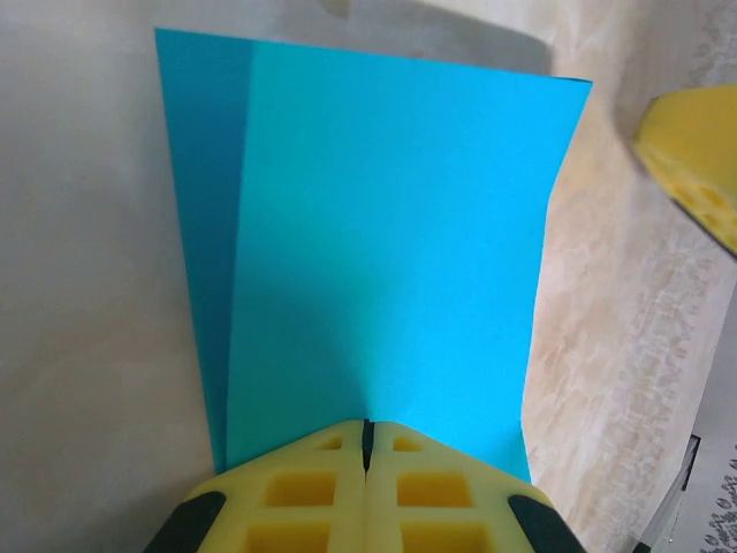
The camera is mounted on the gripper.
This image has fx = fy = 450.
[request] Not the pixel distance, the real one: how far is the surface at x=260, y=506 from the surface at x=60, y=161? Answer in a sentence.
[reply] The segment joining the surface at x=260, y=506 and the surface at x=60, y=161 has a length of 4.9 centimetres.
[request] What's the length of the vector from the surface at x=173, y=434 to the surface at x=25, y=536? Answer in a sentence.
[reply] Going straight from the surface at x=173, y=434 to the surface at x=25, y=536 covers 1.8 centimetres.
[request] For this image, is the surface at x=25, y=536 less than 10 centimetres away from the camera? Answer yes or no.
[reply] Yes
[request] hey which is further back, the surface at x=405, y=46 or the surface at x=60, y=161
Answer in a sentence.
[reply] When the surface at x=405, y=46 and the surface at x=60, y=161 are compared by camera distance, the farther is the surface at x=405, y=46.
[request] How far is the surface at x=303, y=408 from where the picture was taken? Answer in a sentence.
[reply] From the viewpoint of this photo, the surface at x=303, y=408 is 7.7 centimetres away.
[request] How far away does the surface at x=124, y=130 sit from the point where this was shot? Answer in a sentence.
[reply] The surface at x=124, y=130 is at a depth of 4.5 centimetres.
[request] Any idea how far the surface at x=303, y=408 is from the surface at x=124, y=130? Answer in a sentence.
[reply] The segment joining the surface at x=303, y=408 and the surface at x=124, y=130 has a length of 5.0 centimetres.
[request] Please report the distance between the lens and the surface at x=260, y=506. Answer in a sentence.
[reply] From where the picture was taken, the surface at x=260, y=506 is about 6.3 centimetres away.
